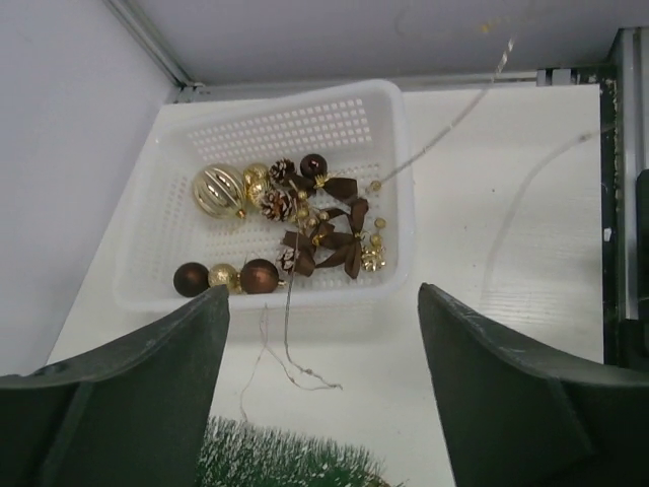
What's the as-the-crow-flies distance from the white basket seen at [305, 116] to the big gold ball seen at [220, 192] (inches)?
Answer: 5.8in.
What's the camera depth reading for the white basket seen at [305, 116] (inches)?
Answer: 19.8in.
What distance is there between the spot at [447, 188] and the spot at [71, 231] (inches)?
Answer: 22.5in.
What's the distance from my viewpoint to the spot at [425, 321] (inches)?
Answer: 5.6in.
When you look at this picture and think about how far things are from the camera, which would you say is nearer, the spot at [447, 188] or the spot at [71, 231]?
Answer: The spot at [447, 188].
